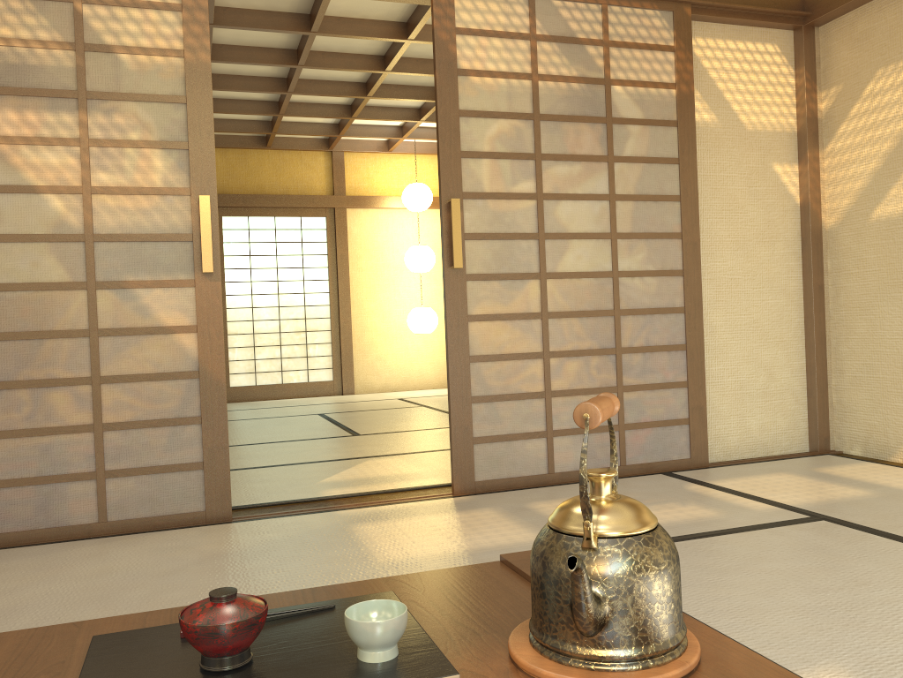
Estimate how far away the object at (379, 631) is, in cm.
91.1
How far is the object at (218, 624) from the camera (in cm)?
90.6
